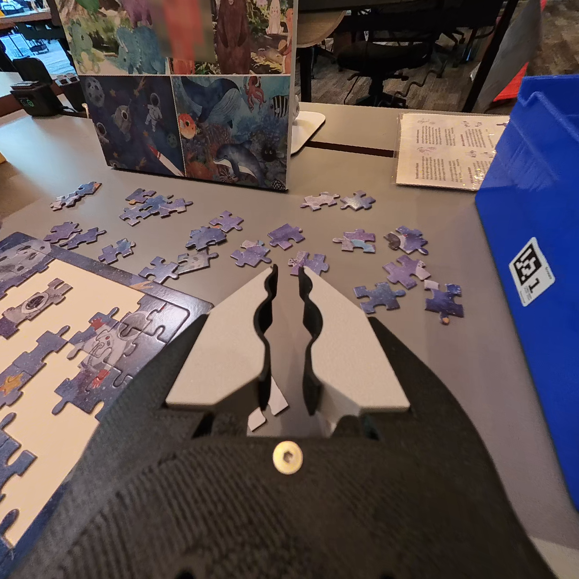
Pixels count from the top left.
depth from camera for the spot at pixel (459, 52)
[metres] 2.86 m
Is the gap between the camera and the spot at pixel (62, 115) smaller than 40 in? yes
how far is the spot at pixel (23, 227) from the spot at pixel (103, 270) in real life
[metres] 0.17 m
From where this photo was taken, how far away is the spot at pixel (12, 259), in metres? 0.27 m
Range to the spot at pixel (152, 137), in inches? 13 in
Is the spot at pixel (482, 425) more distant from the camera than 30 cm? no
